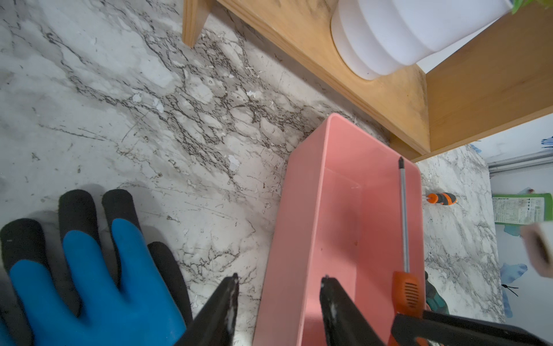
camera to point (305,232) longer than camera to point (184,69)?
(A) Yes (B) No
(B)
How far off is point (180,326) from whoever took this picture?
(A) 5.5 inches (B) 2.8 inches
(A)
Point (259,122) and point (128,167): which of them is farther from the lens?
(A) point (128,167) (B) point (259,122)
(B)
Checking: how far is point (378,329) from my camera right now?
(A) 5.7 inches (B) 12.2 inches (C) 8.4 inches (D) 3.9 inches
(C)
